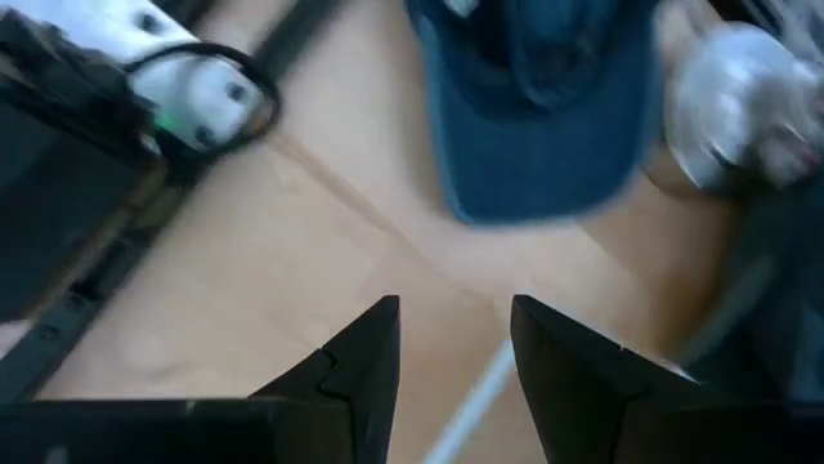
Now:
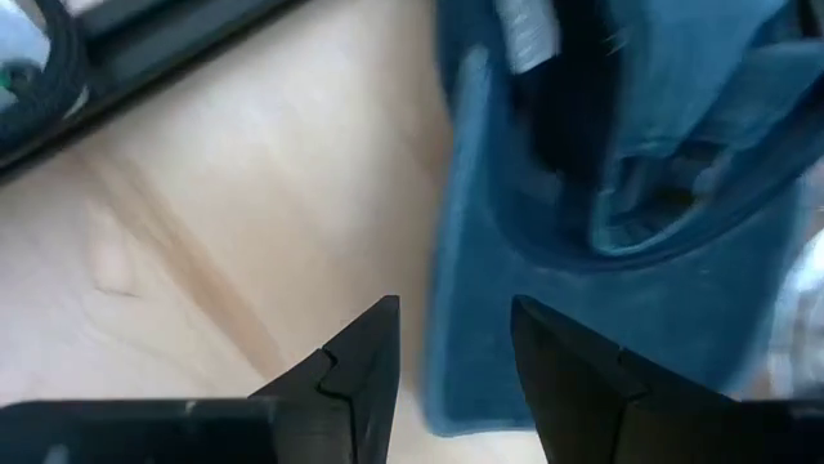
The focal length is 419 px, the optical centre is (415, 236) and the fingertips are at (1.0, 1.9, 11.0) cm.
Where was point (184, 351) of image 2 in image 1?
[322, 211]
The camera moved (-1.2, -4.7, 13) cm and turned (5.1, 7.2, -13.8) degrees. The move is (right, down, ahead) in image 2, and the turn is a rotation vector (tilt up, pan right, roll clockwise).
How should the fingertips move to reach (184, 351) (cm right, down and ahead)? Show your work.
In image 1: (322, 211)
Lens distortion: small
Corrected for the turn = (322, 211) rotated by (-5.1, -7.2, 13.8) degrees = (270, 219)
Parallax in y = 219 − 351 = -132 px
Pixels from centre = 219 − 236 = -17 px
Depth = (focal length × move down − pixels from centre × move ahead) / parallax = (419 × (-4.7) − (-17) × 13) / (-132) = (-1969.3 − (-221)) / (-132) = -1748.3 / (-132) = 13.2 cm
Right of the camera = (x − centre x) × depth / focal length = (184 − 415) × 13.2 / 419 = -7.3 cm
Down from the camera = (y − centre y) × depth / focal length = (351 − 236) × 13.2 / 419 = 3.6 cm
Offset = (right, down, depth) − fingertips = (-7.3, 3.6, 13.2) − (1.0, 1.9, 11.0) = (-8.3, 1.7, 2.2) cm
Between the fingers? no
